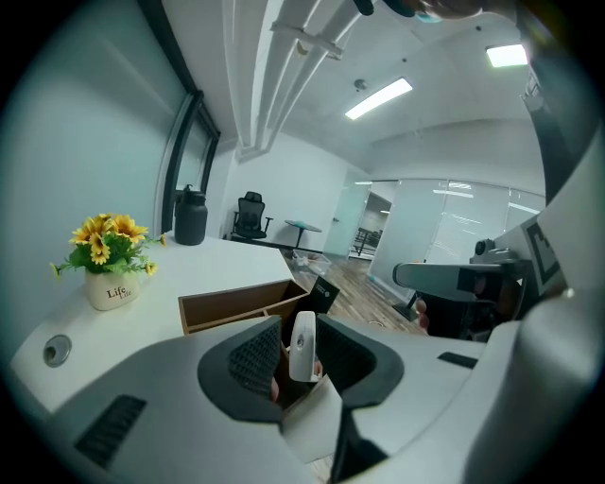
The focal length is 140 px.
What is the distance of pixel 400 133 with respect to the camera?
2357 millimetres

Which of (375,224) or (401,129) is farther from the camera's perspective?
(375,224)

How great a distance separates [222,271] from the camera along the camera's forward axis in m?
0.437

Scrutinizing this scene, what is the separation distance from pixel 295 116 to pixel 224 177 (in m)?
2.266

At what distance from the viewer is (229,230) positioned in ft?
9.088

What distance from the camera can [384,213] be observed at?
12.738ft

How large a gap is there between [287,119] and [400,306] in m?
4.315

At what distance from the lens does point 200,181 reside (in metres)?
1.554

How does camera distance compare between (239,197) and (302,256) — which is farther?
(239,197)

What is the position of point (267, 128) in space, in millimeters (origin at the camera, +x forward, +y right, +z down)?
(2315, -669, -2274)

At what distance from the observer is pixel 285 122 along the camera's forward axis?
2.528 meters

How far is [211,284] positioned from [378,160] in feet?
14.716

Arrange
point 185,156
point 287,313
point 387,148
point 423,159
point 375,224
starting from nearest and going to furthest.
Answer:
point 287,313 → point 185,156 → point 423,159 → point 387,148 → point 375,224

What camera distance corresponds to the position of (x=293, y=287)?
27.0 cm

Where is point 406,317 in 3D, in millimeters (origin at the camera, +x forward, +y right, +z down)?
(1822, 1668, 1156)

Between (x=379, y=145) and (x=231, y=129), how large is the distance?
12.415 ft

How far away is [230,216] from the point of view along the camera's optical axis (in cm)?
272.1

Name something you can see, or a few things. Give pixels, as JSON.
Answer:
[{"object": "slim white plastic remote control", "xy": [303, 348]}]
